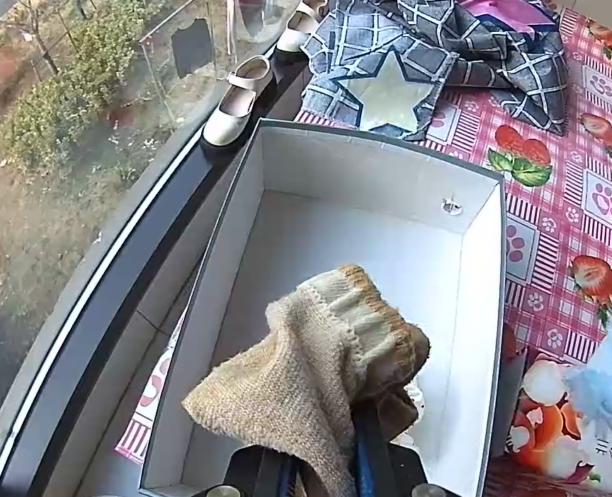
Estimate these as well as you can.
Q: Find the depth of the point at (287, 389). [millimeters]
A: Around 90 mm.
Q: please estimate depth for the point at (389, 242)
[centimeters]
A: Around 39.7 cm.
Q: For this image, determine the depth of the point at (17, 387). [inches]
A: Around 26.4 in.
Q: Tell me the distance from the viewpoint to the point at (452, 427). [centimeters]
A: Around 29.9 cm.
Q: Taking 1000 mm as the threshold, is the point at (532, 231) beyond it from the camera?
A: No.
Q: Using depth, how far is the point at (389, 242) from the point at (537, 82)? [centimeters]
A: Around 29.5 cm.
